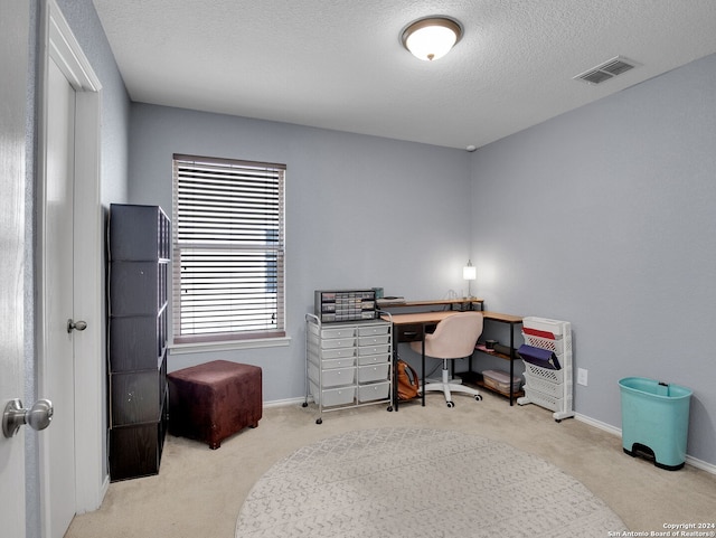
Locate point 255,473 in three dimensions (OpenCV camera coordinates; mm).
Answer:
(-629, 1257, 2465)

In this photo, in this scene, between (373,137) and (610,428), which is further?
(373,137)

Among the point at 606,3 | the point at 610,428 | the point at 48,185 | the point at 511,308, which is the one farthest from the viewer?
the point at 511,308

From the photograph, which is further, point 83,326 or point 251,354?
point 251,354

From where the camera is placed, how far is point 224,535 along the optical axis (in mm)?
1905

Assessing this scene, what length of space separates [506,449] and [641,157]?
2.31 meters

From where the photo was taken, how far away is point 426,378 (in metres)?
4.30

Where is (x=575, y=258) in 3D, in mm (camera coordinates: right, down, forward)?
(1843, -85, 3400)

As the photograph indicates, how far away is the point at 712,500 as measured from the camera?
219 centimetres

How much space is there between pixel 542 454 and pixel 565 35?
2.63 metres

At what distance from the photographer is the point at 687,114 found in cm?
264

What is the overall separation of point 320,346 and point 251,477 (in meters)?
1.16

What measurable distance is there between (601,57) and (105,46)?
300 cm

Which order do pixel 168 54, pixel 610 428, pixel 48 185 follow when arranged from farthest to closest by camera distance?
pixel 610 428, pixel 168 54, pixel 48 185

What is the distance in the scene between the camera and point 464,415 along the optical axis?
11.2 ft

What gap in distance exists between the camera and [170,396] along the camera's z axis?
2.97 meters

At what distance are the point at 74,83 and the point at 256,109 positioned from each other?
62.5 inches

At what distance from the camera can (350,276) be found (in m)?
4.00

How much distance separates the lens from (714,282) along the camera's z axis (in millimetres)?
2504

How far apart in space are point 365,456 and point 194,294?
6.40 feet

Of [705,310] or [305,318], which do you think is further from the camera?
[305,318]

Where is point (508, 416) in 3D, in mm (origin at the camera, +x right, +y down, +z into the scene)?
(1273, 1250, 3396)

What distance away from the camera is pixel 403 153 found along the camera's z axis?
4250 mm
